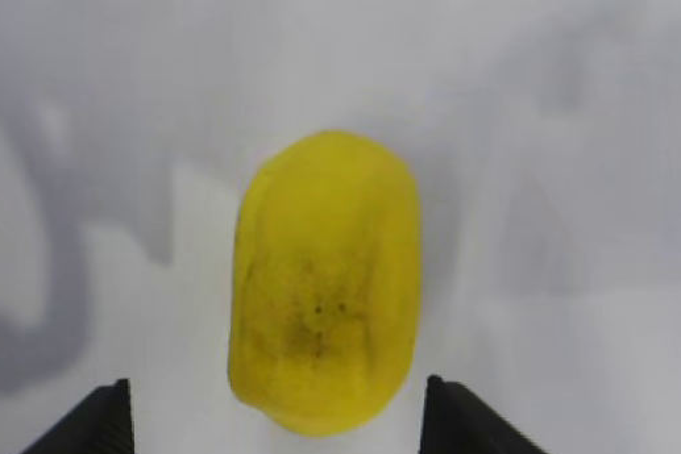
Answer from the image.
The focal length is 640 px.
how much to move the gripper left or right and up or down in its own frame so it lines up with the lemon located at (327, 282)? Right 11mm and up 21mm
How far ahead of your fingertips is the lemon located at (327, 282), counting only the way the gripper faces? Around 21mm
